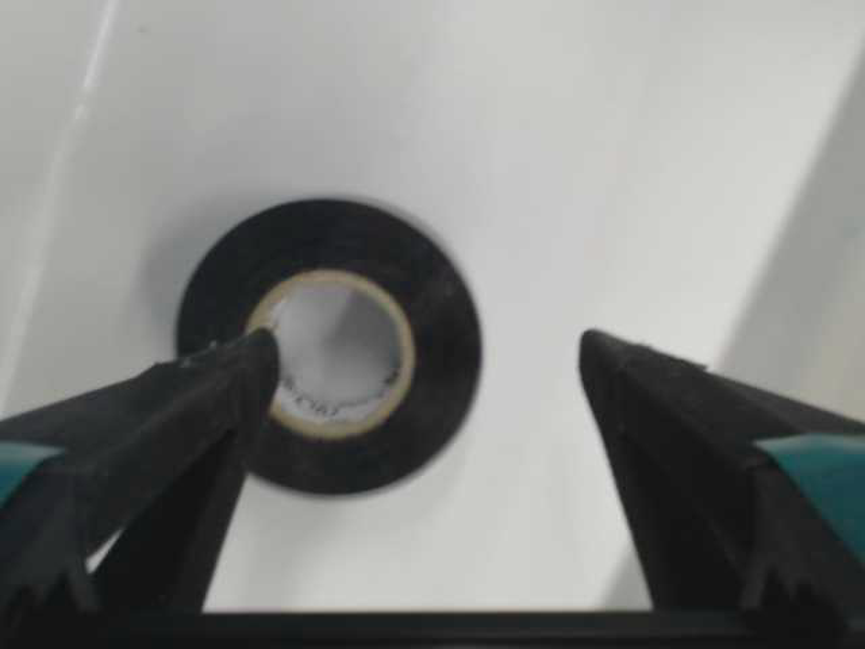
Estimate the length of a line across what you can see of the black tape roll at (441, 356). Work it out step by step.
Actual size ≈ 6.7 cm
Opposite edges: (258, 213), (415, 470)
Size in the image = sqrt((415 - 258)^2 + (470 - 213)^2) = 301 px
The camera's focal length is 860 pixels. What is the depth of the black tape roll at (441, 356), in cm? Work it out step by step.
Depth = focal length * actual size / size in the image = 860 * 6.7 / 301 = 19.1 cm
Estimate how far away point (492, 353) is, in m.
0.21
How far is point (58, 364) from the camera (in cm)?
21.3
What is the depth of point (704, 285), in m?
0.21
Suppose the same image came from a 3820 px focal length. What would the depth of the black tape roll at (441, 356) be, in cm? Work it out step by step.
Depth = focal length * actual size / size in the image = 3820 * 6.7 / 301 = 85.0 cm
